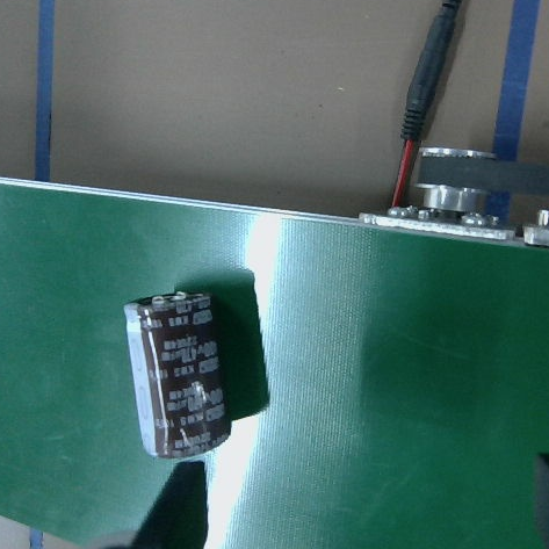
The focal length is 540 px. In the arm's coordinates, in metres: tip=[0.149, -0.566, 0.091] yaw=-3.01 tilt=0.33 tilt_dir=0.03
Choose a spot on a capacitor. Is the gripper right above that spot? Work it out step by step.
Capacitor: pixel (182, 418)
Spot straight below the gripper: (385, 439)
Gap right in the picture ≈ -0.067 m
Gap up in the picture ≈ 0.007 m
Picture right, in the arm's axes = (cos(yaw), sin(yaw)) = (cos(-3.01), sin(-3.01)) = (-0.991, -0.131)
Picture up, in the arm's axes = (-sin(yaw), cos(yaw)) = (0.131, -0.991)
Move = gap right × picture right + gap up × picture up = -0.067 × (-0.991, -0.131) + 0.007 × (0.131, -0.991) = (0.067, 0.002) m
Goal = tip + move = (0.149, -0.566) + (0.067, 0.002) = (0.216, -0.564) m
Length of the move = √(0.067² + 0.002²) = 0.067 m
Lined up (within 0.02 m)? 0.067 ≥ 0.02, so no
